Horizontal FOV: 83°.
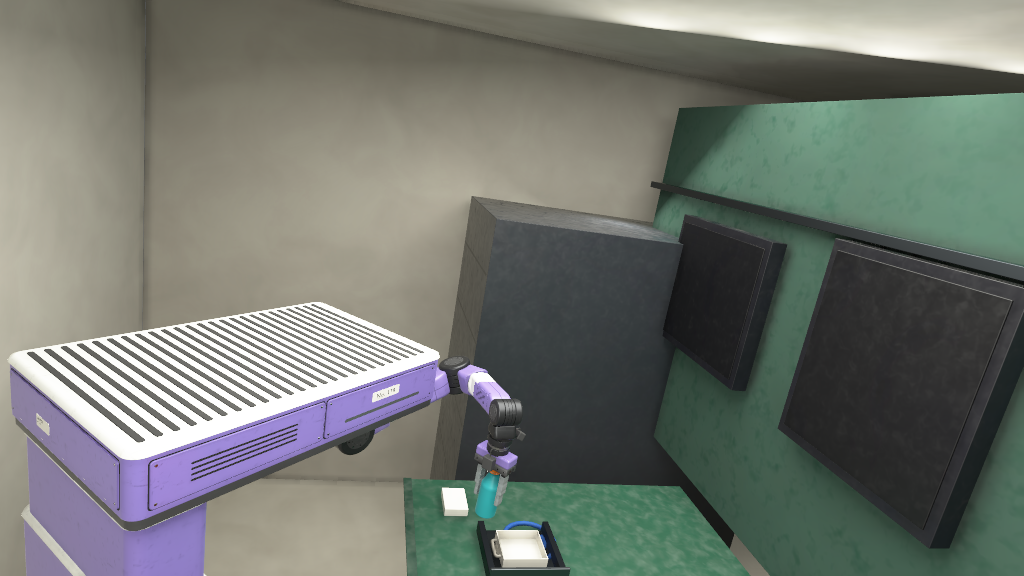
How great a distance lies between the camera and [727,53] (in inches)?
94.21

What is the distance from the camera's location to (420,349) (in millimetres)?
1505

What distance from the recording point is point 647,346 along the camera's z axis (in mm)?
2615

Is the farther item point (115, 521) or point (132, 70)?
point (132, 70)

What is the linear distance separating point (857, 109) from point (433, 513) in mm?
1859

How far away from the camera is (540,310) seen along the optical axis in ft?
8.08

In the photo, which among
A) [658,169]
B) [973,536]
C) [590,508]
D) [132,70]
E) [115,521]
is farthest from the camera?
[658,169]

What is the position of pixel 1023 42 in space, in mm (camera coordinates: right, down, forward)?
(1418, -680, 1602)

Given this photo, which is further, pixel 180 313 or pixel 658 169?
pixel 658 169

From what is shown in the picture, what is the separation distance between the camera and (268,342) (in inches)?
54.57

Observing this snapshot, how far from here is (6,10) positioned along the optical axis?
5.438 ft

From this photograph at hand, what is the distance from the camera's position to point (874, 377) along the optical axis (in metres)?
1.50

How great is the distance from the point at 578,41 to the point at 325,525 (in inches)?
106.63

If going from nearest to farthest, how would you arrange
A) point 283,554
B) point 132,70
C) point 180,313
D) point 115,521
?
point 115,521 → point 132,70 → point 283,554 → point 180,313

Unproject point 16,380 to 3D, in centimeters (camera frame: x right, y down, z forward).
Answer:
(-94.8, 17.7, 110.6)

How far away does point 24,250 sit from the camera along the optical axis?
186.7 cm

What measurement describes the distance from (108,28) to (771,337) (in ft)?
9.05

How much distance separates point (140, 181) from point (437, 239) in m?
1.42

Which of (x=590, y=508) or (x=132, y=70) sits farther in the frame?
(x=132, y=70)

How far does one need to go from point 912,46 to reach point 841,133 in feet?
1.19

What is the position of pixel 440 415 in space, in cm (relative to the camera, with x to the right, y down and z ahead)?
(-40.5, 72.2, 327.2)

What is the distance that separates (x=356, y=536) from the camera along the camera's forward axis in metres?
2.95

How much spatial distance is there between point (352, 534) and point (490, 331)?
1.40 m
